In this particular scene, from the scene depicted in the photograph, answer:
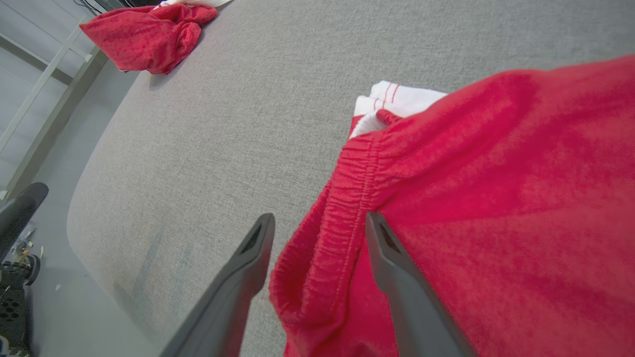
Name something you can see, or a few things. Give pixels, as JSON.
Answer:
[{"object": "elastic waistband", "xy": [342, 198]}, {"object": "garment", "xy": [496, 198]}]

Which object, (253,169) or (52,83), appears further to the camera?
(52,83)

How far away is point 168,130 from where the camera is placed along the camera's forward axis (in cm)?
26.5

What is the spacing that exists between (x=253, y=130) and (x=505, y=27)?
0.18m

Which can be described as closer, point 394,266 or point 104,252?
point 394,266

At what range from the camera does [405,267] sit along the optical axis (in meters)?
0.08

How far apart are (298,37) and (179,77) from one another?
179mm

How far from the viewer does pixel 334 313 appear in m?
0.10

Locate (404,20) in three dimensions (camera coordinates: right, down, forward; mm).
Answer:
(65, -119, 182)

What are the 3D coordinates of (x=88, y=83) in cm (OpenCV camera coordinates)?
(-186.9, -78.7, 192.8)

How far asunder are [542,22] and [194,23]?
39.0 centimetres

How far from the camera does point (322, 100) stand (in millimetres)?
180

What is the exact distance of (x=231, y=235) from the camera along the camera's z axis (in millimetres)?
174

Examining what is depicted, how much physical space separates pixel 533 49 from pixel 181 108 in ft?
1.00

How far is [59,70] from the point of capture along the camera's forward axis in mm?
1813

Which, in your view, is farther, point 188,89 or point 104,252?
point 188,89

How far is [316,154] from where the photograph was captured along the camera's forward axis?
163 mm

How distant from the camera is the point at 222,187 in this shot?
0.19 m
